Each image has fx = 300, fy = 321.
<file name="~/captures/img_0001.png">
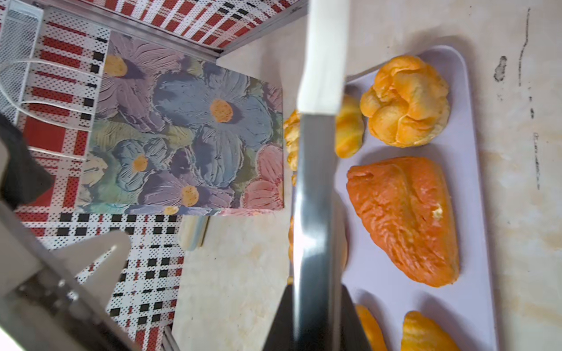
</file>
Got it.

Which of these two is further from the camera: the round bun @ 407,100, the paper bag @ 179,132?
paper bag
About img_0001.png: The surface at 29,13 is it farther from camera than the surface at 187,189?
yep
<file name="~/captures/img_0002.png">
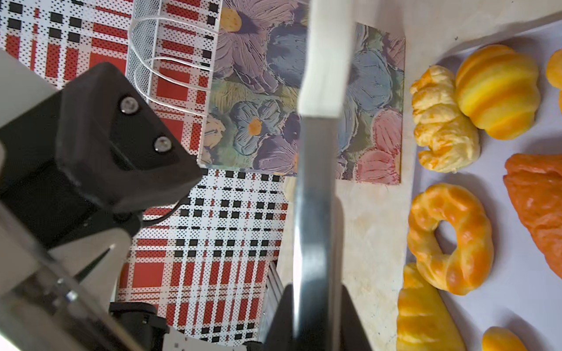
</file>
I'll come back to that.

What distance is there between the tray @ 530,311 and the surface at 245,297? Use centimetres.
82.2
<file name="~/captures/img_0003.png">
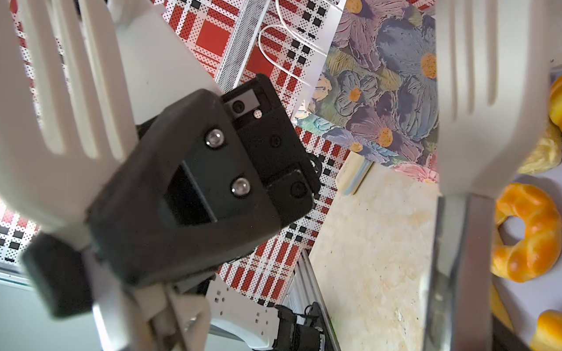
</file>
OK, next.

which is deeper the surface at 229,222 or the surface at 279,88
surface at 279,88
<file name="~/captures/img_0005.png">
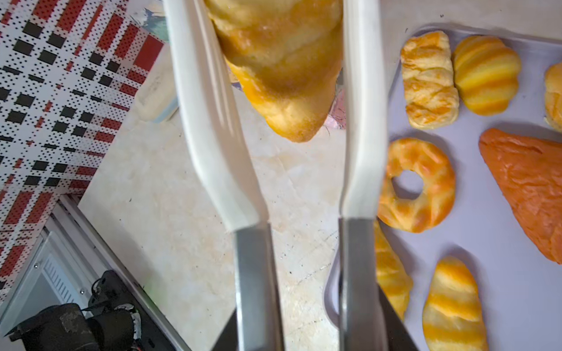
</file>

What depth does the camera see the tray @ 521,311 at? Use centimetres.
30.2
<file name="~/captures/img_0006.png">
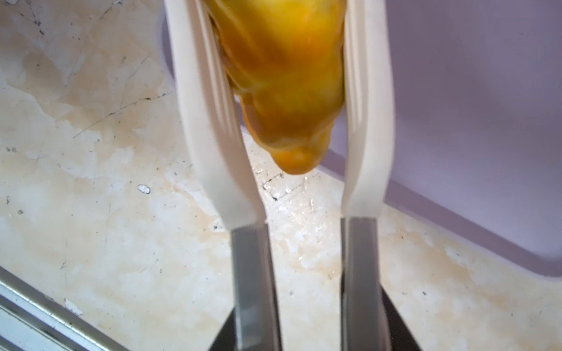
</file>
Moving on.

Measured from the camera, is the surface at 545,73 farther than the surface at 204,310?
nope
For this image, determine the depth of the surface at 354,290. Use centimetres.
6.6
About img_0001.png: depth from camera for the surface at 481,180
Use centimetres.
24.1
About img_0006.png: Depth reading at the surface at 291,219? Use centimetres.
18.6
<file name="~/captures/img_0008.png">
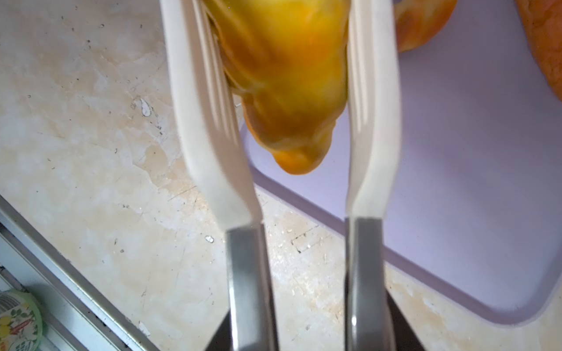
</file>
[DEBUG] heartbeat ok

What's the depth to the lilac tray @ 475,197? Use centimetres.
22.3
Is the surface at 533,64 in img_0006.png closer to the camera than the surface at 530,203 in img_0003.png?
yep
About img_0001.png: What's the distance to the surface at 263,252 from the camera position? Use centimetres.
53.3
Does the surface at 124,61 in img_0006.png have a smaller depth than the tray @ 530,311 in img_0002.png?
yep
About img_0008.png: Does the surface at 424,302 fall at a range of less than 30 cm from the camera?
yep
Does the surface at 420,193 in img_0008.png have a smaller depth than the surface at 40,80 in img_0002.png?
nope
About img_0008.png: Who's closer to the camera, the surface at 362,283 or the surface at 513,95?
surface at 362,283
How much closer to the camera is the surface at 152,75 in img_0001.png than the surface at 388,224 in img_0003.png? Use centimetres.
18.3
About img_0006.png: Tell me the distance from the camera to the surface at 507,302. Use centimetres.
18.2
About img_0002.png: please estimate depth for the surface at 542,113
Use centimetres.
23.2
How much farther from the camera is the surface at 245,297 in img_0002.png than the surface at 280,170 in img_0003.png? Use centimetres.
82.7
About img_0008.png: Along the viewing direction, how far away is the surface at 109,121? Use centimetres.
28.7
